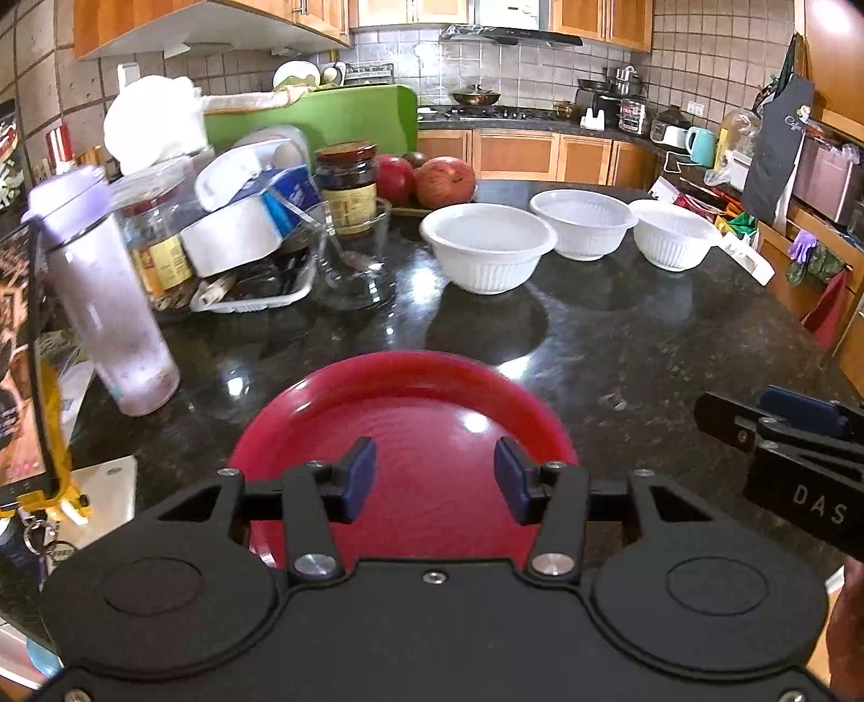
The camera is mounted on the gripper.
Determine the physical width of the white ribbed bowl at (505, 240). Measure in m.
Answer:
0.097 m
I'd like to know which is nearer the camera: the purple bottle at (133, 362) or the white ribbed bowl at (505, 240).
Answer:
The purple bottle
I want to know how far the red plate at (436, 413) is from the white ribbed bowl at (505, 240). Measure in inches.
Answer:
9.2 in
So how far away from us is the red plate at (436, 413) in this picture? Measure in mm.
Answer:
254 mm
